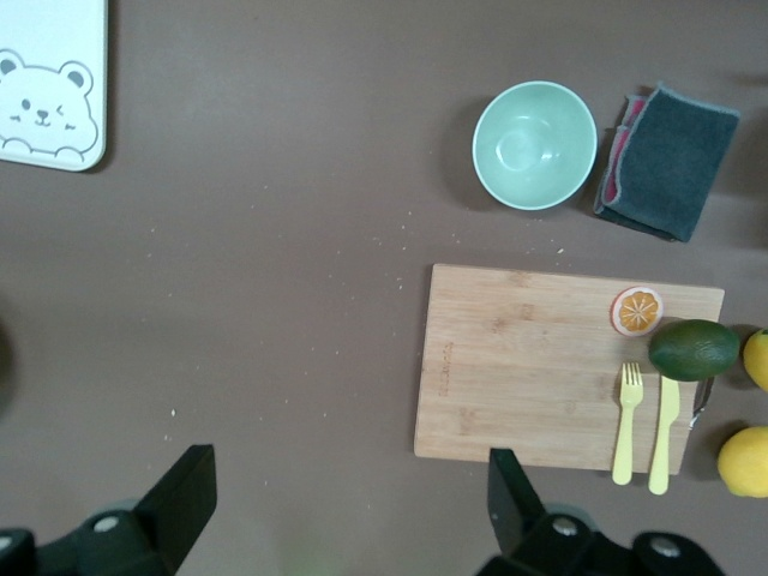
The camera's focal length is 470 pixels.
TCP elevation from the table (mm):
374
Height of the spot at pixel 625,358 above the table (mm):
15
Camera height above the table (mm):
521
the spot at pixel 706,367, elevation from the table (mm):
76
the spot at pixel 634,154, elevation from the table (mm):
20
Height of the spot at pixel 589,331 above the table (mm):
15
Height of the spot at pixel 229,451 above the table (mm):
0
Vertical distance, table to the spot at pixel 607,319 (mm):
15
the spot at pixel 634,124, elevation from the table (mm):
20
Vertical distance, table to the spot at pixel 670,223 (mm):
27
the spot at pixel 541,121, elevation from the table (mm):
22
